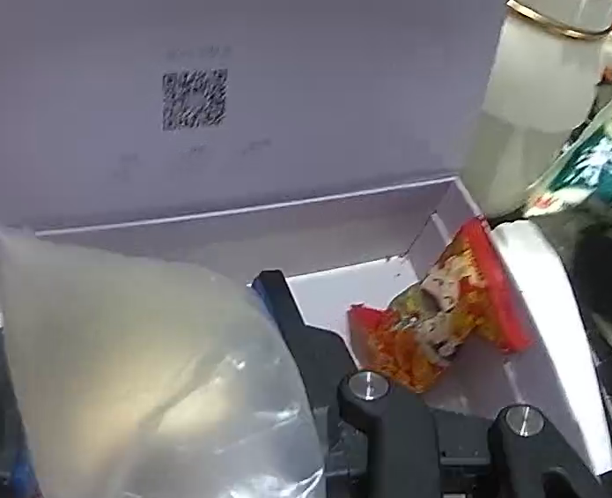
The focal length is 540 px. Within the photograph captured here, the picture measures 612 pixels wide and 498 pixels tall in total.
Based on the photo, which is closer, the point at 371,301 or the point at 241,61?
the point at 241,61

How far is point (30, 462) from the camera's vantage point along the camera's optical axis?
0.067 m

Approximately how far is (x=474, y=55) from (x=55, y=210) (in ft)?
0.493

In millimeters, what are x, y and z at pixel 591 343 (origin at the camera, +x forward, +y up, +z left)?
(257, -55, -154)

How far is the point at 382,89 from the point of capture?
0.557 feet

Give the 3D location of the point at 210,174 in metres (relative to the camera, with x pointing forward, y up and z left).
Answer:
(0.168, 0.024, 0.030)

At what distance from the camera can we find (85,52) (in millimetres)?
124

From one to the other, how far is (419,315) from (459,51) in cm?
9.4

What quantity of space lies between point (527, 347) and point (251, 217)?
0.114m

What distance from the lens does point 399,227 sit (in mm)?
228

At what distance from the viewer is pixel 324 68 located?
0.156 m

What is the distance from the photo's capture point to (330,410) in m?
0.083

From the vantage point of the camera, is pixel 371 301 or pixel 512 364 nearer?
pixel 512 364

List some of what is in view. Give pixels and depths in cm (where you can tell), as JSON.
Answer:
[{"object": "clear plastic bag", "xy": [163, 429]}, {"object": "orange-red snack packet", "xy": [436, 323], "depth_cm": 19.5}, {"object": "open lilac box", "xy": [383, 226], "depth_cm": 22.3}]

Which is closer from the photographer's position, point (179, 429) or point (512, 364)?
point (179, 429)

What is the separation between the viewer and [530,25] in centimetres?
18.6

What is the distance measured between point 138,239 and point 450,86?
12.1cm

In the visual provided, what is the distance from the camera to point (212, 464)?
0.069 m
